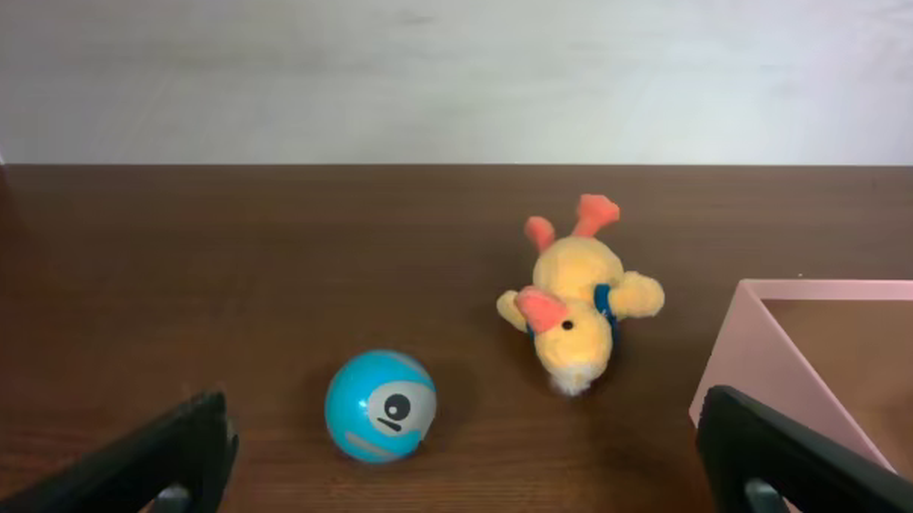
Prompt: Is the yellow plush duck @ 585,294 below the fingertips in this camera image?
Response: No.

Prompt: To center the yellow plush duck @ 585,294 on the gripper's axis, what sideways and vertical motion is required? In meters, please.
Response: You'd move 0.076 m to the right and 0.103 m down.

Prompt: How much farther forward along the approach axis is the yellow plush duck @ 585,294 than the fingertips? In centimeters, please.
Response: About 20.8 cm along the axis.

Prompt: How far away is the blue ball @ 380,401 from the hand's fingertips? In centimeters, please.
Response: approx 15.7 cm

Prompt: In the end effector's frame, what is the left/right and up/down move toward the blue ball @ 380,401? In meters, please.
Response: The alignment correction needed for the blue ball @ 380,401 in the gripper's frame is 0.044 m to the left and 0.104 m down.

